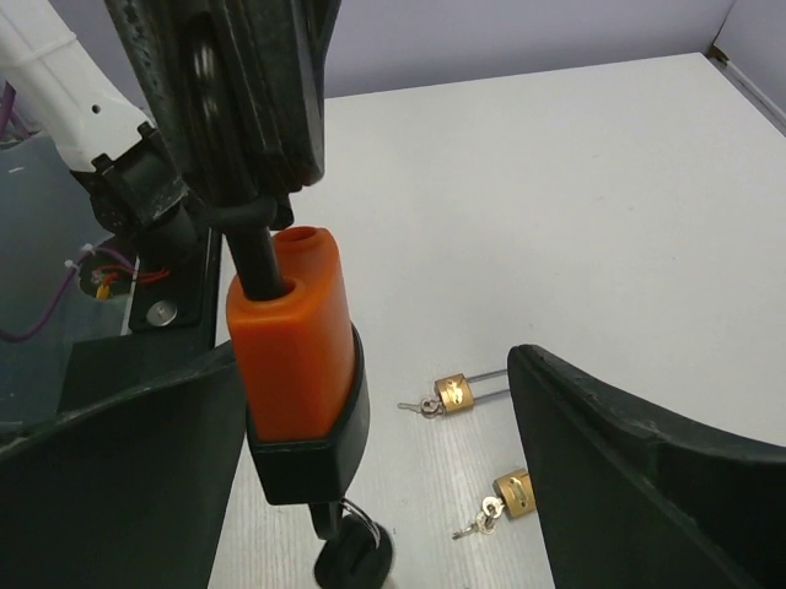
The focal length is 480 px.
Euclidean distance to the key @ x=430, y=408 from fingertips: 10.8 inches
